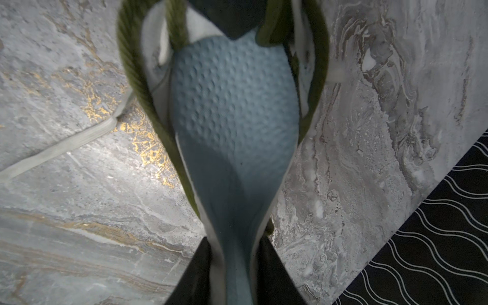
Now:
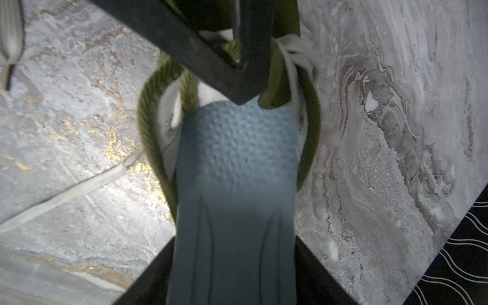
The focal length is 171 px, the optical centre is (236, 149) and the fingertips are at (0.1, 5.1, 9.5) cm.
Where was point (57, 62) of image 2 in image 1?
[12, 0]
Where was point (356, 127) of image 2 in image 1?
[351, 88]
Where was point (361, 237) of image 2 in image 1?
[345, 196]
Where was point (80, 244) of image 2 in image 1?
[71, 203]
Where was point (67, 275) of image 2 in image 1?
[63, 231]
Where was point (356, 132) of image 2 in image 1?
[350, 93]
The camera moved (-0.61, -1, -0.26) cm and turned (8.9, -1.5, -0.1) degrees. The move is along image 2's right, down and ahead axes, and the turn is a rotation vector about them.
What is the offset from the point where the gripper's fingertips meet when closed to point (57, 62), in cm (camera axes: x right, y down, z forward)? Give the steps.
In image 1: (12, 0)
Lens distortion: small
Corrected for the turn = (12, 0) rotated by (-8.9, 1.5, 0.1) degrees = (47, 45)
Shift in y = 45 − 62 = -17 px
Pixels from centre = 45 − 149 = -104 px
Depth = (focal length × move down − pixels from centre × move ahead) / shift = (171 × (-1) − (-104) × (-0.26)) / (-17) = (-171 − 27.04) / (-17) = -198.04 / (-17) = 11.6 cm
Right of the camera ≈ -12.2 cm
Down from the camera ≈ -5.5 cm
Offset = (right, down, depth) − fingertips = (-12.2, -5.5, 11.6) − (0.1, 5.1, 9.5) = (-12.3, -10.6, 2.1) cm
Would the fingertips close on that exact spot? no
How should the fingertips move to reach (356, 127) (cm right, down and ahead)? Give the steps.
In image 1: (351, 88)
Lens distortion: small, but non-square pixels can throw off triangulation
Estimated depth ≈ 20.6 cm
Right of the camera ≈ 14.6 cm
Down from the camera ≈ -2.4 cm
Offset = (right, down, depth) − fingertips = (14.6, -2.4, 20.6) − (0.1, 5.1, 9.5) = (14.5, -7.5, 11.1) cm
Would the fingertips close on that exact spot? no
